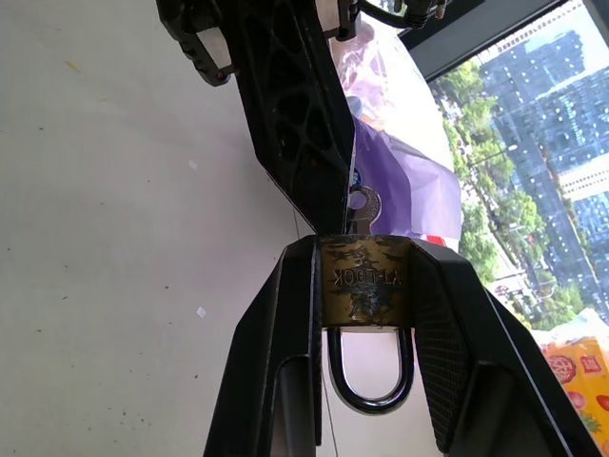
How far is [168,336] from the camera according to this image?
0.634 ft

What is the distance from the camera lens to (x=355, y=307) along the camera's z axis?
3.51 inches

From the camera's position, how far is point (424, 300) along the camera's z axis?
0.263 ft

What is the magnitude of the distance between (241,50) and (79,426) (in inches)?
6.17

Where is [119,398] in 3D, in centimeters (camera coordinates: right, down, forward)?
(-8.2, 7.6, 16.5)

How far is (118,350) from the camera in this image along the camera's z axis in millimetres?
170

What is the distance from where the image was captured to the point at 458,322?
0.06m

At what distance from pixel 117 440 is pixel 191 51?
161 mm

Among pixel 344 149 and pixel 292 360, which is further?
pixel 344 149

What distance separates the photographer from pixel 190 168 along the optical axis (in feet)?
0.81

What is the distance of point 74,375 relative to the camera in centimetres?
15.2

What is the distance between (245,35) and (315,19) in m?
0.02

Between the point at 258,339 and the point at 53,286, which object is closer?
the point at 258,339

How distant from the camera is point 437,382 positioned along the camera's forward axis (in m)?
0.07

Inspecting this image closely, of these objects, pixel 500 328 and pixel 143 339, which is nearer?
pixel 500 328

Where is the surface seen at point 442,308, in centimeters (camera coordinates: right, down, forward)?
(2.6, 1.5, 6.9)

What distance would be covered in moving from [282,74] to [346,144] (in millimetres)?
26

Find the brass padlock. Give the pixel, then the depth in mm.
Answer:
[365, 284], 90 mm

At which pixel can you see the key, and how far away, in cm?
(364,207), 11.6 cm
